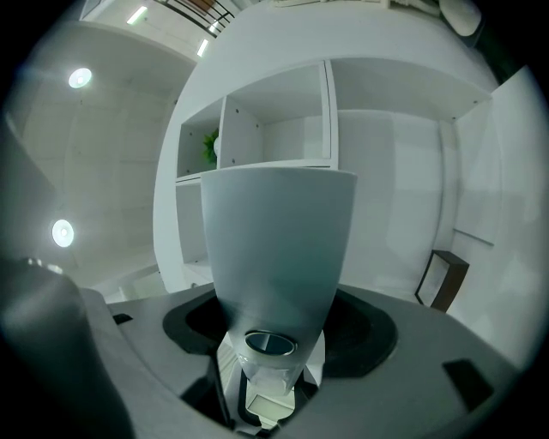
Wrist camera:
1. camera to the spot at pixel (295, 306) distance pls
0.066m.
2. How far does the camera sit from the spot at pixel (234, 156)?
0.401m.
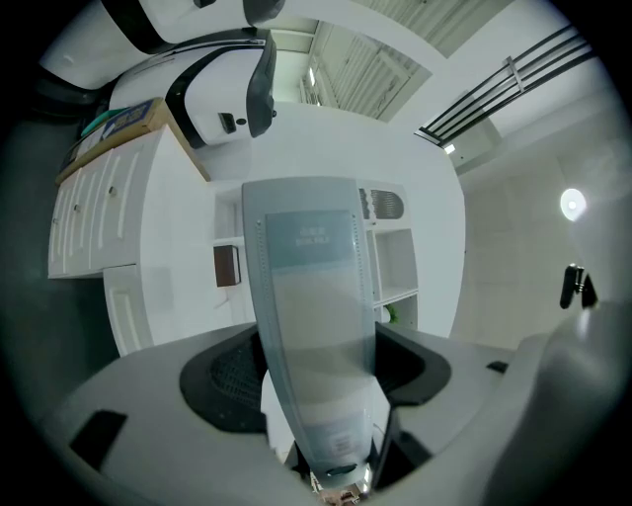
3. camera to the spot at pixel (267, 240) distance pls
0.084m.
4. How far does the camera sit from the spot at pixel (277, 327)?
0.081m.
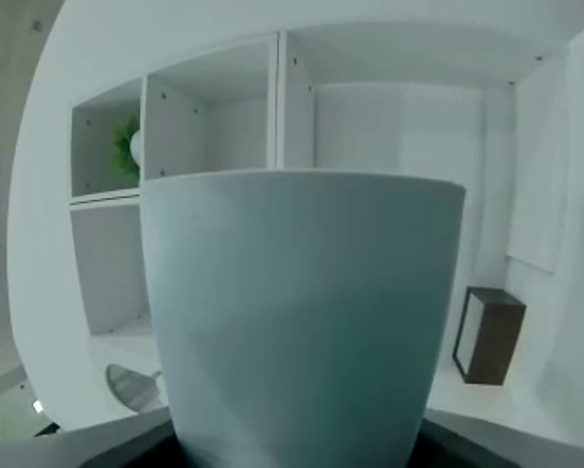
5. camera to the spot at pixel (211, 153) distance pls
0.756m.
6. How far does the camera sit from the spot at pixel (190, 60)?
0.495m.
